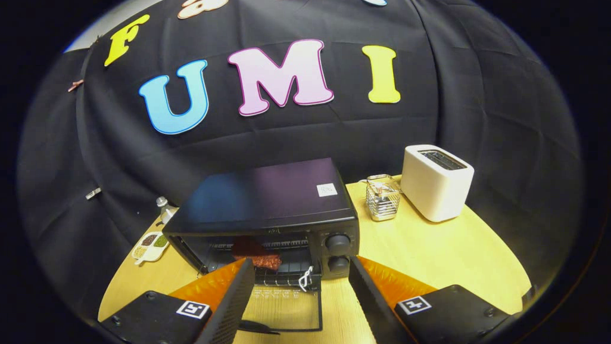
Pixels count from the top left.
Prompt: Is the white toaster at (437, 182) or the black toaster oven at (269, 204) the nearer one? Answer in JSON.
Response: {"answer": "black toaster oven"}

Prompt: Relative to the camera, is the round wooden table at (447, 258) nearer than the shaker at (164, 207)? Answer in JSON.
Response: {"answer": true}

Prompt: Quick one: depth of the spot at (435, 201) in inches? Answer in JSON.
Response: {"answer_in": 14.7}

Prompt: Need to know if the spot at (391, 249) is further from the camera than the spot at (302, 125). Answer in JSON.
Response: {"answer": false}

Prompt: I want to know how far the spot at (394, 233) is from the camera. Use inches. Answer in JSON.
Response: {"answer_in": 15.9}

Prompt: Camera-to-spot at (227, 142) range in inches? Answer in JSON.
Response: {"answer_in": 27.5}

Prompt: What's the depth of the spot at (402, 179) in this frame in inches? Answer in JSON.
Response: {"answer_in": 21.4}

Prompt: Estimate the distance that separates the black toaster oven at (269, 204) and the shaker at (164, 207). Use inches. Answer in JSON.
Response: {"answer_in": 12.3}

